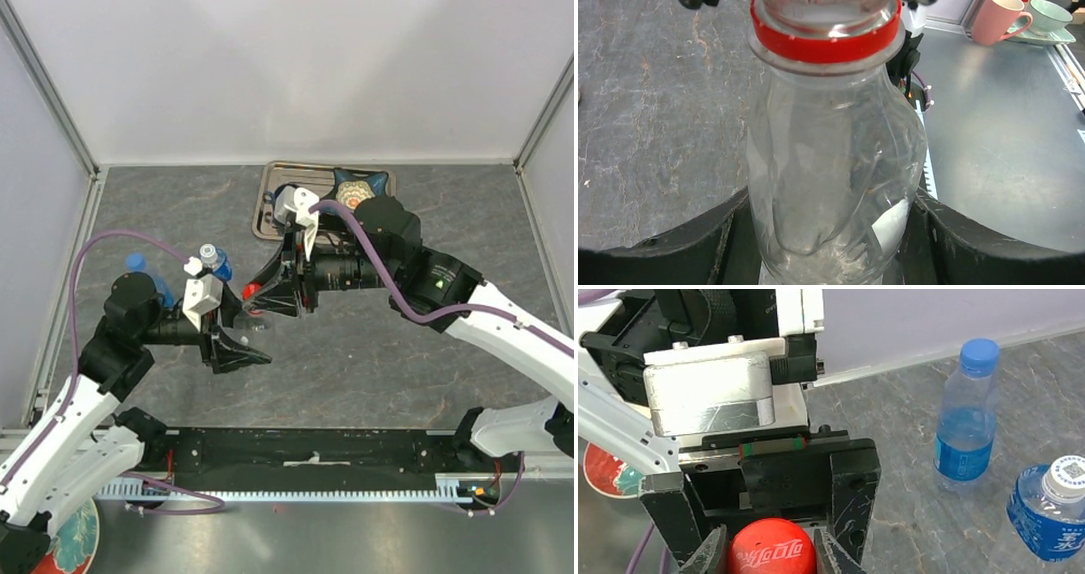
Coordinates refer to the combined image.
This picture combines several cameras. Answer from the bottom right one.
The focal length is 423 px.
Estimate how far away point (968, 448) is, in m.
0.46
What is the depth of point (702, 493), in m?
0.22
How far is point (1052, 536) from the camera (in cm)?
34.3
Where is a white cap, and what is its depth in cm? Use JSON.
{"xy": [1071, 475], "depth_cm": 31.1}
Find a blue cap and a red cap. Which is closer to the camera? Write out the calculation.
Blue cap: at (980, 357), depth ≈ 37.4 cm
Red cap: at (772, 559), depth ≈ 13.0 cm
Comparison: 13.0 < 37.4
Answer: red cap
